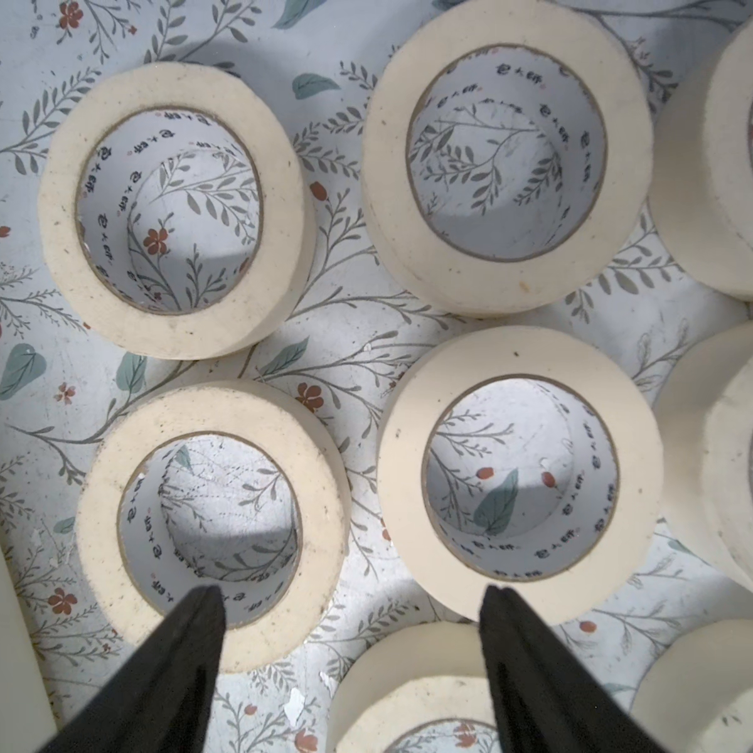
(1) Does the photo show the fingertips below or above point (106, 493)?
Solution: below
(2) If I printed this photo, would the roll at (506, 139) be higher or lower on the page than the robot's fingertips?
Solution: higher
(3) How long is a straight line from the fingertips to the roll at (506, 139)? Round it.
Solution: 0.20 m
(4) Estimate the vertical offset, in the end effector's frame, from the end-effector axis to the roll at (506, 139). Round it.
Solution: up 0.09 m
